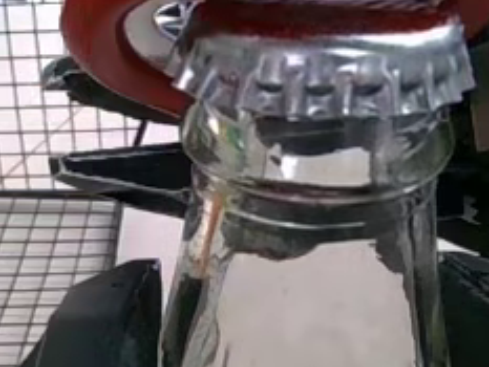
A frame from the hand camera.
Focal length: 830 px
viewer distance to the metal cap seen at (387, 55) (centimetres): 7.8
